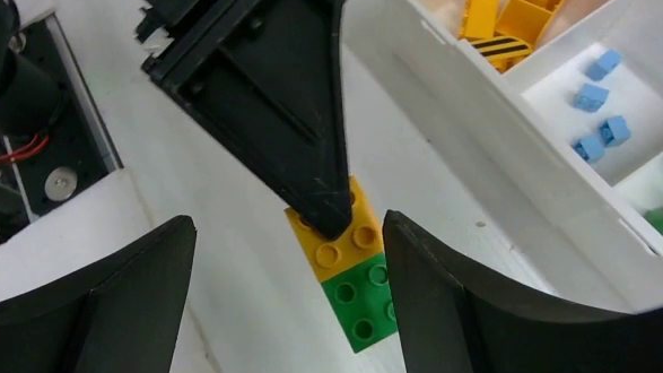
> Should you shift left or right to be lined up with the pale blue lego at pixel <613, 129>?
right
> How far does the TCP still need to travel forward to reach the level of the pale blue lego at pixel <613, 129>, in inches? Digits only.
4.8
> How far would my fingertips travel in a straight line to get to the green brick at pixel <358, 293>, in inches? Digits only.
1.7
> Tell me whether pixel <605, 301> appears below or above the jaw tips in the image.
Below
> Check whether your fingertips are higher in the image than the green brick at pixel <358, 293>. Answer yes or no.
Yes
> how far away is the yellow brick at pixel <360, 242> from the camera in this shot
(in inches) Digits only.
6.6
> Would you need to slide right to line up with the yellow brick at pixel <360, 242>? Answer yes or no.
Yes
